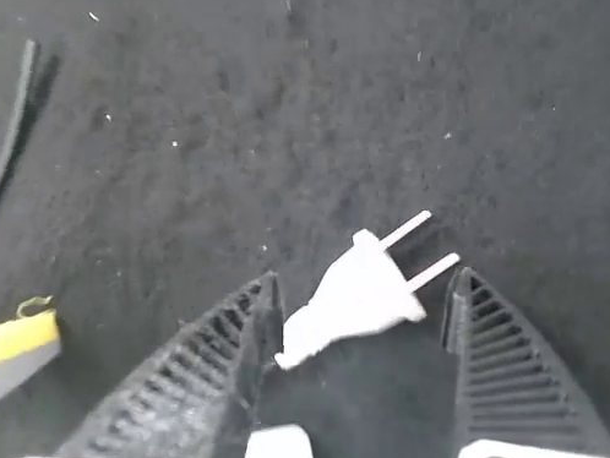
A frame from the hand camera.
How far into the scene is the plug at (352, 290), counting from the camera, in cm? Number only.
14.2
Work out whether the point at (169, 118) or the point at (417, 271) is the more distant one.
point at (169, 118)
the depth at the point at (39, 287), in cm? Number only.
18.5
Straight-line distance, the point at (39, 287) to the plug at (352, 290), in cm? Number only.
10.7
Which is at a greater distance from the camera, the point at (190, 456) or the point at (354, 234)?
point at (354, 234)
